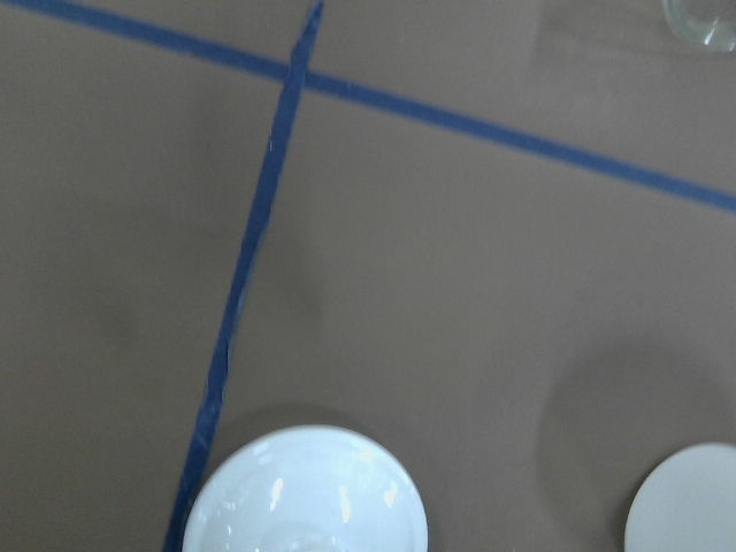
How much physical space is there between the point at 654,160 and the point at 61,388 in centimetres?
30.9

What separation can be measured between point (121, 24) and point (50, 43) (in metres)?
0.032

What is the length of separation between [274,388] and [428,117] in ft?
0.489

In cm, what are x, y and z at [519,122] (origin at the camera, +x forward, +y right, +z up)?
(27.0, 7.6, 7.9)

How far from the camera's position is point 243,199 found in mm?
247

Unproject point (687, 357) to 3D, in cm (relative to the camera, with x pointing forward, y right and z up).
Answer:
(28.2, 16.9, -4.1)

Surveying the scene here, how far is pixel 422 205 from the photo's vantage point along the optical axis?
0.261 metres

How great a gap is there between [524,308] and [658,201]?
94 mm

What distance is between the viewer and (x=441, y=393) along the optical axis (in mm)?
260

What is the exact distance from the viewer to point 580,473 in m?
0.271

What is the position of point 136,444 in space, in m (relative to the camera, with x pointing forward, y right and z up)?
(0.237, -0.103, -0.073)

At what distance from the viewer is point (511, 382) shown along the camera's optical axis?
266 millimetres

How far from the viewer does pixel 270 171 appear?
24.9 centimetres

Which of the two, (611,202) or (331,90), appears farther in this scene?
(611,202)

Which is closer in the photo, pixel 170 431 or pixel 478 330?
pixel 170 431

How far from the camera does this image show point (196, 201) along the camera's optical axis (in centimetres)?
24.4

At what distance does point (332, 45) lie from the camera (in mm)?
255

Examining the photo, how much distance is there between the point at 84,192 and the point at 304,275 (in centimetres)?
10.3

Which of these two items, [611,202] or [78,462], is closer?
[78,462]

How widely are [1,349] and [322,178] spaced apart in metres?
0.159

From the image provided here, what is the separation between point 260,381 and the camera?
0.809 feet
